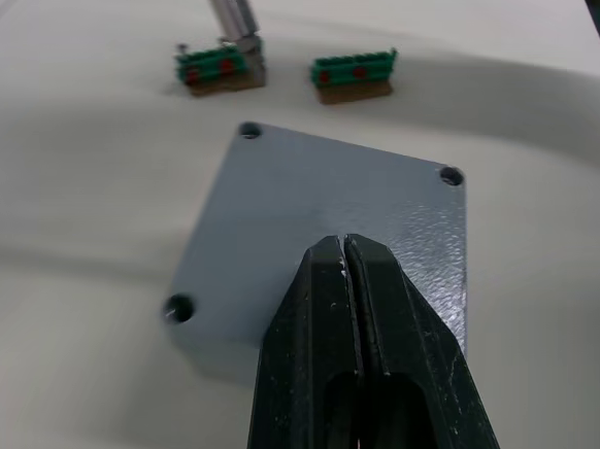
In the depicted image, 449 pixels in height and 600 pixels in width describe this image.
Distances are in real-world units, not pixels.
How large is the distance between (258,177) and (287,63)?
0.140m

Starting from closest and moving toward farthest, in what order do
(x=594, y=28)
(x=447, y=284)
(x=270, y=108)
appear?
(x=447, y=284)
(x=270, y=108)
(x=594, y=28)

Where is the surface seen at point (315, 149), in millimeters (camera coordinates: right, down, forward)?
(5, -24, 130)

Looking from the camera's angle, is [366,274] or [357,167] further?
[357,167]

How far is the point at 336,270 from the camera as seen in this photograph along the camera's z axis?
79 millimetres

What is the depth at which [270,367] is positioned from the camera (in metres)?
0.062

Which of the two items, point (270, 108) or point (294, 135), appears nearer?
point (294, 135)

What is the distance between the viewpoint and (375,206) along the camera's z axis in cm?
11.6

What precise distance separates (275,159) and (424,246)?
0.051m

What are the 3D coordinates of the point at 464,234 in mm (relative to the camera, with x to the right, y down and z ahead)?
(47, 3, 114)

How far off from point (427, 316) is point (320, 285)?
19 mm

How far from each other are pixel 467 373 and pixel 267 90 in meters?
0.190

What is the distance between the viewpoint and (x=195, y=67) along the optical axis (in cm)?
20.6

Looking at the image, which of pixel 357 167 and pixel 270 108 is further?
pixel 270 108

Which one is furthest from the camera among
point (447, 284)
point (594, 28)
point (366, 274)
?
point (594, 28)

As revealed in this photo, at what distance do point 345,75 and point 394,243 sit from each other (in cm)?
13.3

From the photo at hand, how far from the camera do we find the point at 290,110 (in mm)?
212

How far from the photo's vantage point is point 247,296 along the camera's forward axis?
9.5cm

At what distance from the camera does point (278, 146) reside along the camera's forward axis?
128 mm

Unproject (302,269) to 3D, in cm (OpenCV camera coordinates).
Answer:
(0.1, 0.9, 8.5)

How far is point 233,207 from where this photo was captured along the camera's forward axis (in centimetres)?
10.8

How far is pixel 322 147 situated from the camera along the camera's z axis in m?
0.131
